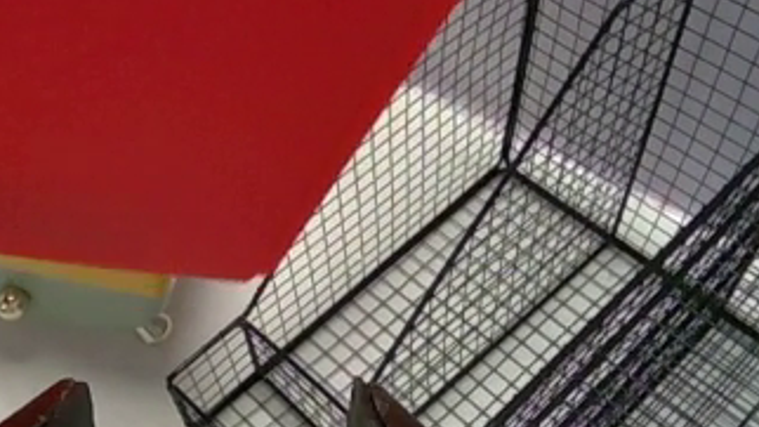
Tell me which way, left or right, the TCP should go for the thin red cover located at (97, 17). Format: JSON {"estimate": "left"}
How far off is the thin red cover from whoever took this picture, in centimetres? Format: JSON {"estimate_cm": 29.6}
